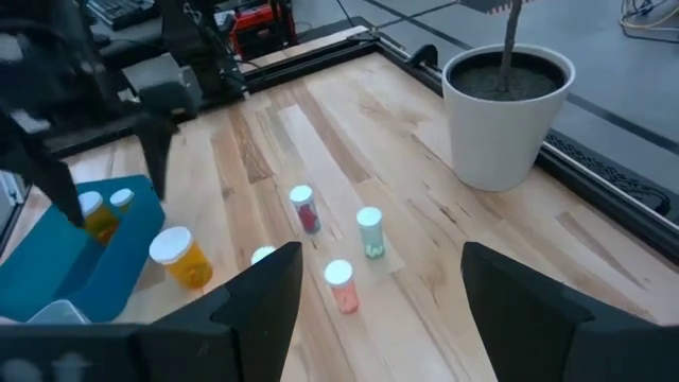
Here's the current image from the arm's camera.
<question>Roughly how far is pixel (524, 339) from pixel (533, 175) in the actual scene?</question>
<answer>Best guess: 430 millimeters.</answer>
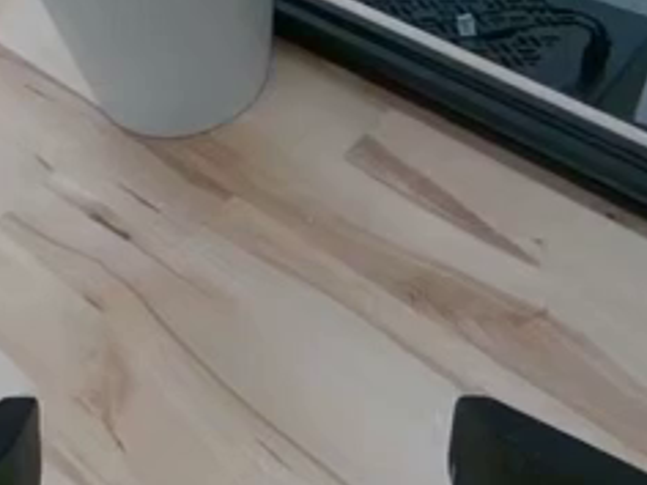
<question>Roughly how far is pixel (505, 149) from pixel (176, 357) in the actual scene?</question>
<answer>Best guess: 183 millimeters.</answer>
